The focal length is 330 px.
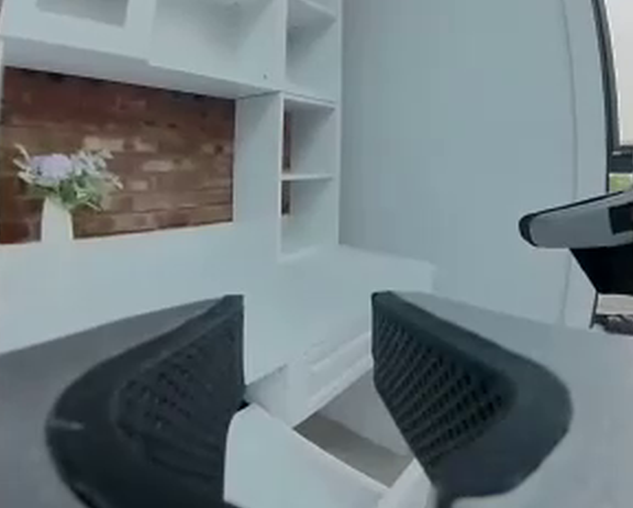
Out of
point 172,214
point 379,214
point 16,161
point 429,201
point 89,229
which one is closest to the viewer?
point 16,161

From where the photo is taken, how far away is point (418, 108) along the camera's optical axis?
120.7cm

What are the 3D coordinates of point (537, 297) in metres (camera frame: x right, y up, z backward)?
(0.770, -0.199, -1.114)

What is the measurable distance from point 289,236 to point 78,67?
2.933 feet

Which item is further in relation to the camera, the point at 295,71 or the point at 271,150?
the point at 295,71

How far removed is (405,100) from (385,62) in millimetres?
200

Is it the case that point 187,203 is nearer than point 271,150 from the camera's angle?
No

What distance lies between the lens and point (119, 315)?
0.63m

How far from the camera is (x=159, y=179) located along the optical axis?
98.0cm

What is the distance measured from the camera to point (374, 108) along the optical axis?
1.33 m

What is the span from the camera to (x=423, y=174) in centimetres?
126.6

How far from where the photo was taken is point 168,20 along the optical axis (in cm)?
76.4

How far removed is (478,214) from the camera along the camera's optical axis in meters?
1.17

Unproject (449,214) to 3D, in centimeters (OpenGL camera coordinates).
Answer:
(50.7, 13.1, -123.8)

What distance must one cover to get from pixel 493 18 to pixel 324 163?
85.1 cm

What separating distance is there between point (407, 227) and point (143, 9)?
1.19 m

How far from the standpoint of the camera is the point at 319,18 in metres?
0.99
